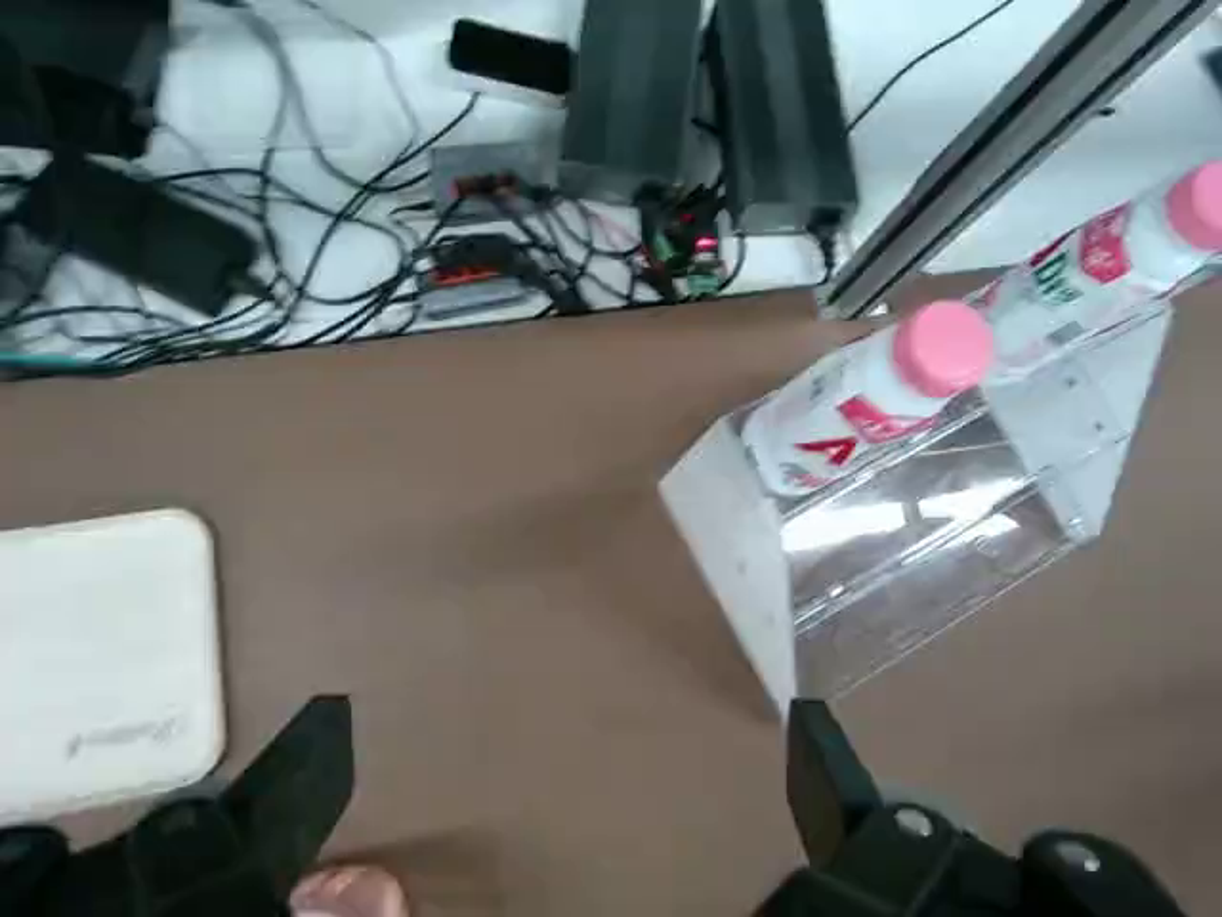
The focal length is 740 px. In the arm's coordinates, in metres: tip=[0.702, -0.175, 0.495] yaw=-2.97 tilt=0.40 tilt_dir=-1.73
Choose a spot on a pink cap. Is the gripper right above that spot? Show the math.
Pink cap: pixel (944, 342)
Where the gripper would land: (535, 670)
Offset right in the picture ≈ 0.160 m
Offset up in the picture ≈ 0.140 m
Picture right, in the arm's axes = (cos(yaw), sin(yaw)) = (cos(-2.97), sin(-2.97)) = (-0.985, -0.171)
Picture up, in the arm's axes = (-sin(yaw), cos(yaw)) = (0.171, -0.985)
Move = offset right × picture right + offset up × picture up = 0.160 × (-0.985, -0.171) + 0.140 × (0.171, -0.985) = (-0.134, -0.165) m
New position = tip + move = (0.702, -0.175) + (-0.134, -0.165) = (0.568, -0.340) m
Length of the move = √((-0.134)² + (-0.165)²) = 0.213 m
Lined up (within 0.02 m)? 0.213 ≥ 0.02, so no
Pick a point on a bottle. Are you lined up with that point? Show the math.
Bottle: pixel (884, 386)
Where the gripper would land: (535, 670)
Offset right in the picture ≈ 0.145 m
Offset up in the picture ≈ 0.129 m
Picture right, in the arm's axes = (cos(yaw), sin(yaw)) = (cos(-2.97), sin(-2.97)) = (-0.985, -0.171)
Picture up, in the arm's axes = (-sin(yaw), cos(yaw)) = (0.171, -0.985)
Move = offset right × picture right + offset up × picture up = 0.145 × (-0.985, -0.171) + 0.129 × (0.171, -0.985) = (-0.121, -0.152) m
New position = tip + move = (0.702, -0.175) + (-0.121, -0.152) = (0.581, -0.327) m
Length of the move = √((-0.121)² + (-0.152)²) = 0.194 m
Lined up (within 0.02 m)? 0.194 ≥ 0.02, so no
